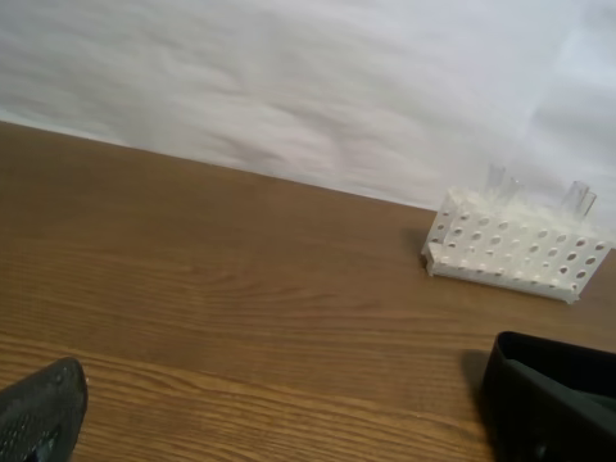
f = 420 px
Query: Compute the depth of the spot at pixel (300, 408) in camera coordinates. Use a full sentence.
Result: Along the camera's viewing axis, the spot at pixel (300, 408) is 29.3 cm out.
Query: How far would I have to move to get from the spot at pixel (7, 159) to the spot at pixel (377, 181) in a straight line? Use a full sentence.
Result: A string stretched from the spot at pixel (7, 159) to the spot at pixel (377, 181) would measure 50.6 cm.
Query: What's the camera depth reading for the spot at pixel (7, 159)? Use a full sentence.
Result: The spot at pixel (7, 159) has a depth from the camera of 50.7 cm.
Query: Verify: the spot at pixel (312, 241) has smaller depth from the camera than the spot at pixel (377, 181).
Result: Yes.
Query: Can you measure the spot at pixel (312, 241) to the spot at pixel (579, 324)? Use a full sentence.
Result: The direct distance between the spot at pixel (312, 241) and the spot at pixel (579, 324) works out to 30.5 cm.
Query: From where this photo was taken, how far away is the spot at pixel (320, 179)? Use a full sentence.
Result: In this image, the depth of the spot at pixel (320, 179) is roughly 63.7 cm.
Query: How far off is the spot at pixel (288, 412) from whoever took this picture? Use a full sentence.
Result: Along the camera's viewing axis, the spot at pixel (288, 412) is 28.7 cm out.
Query: What distance is there between the spot at pixel (320, 179) and the spot at pixel (300, 408)? Use a full sentence.
Result: The direct distance between the spot at pixel (320, 179) and the spot at pixel (300, 408) works out to 40.1 cm.
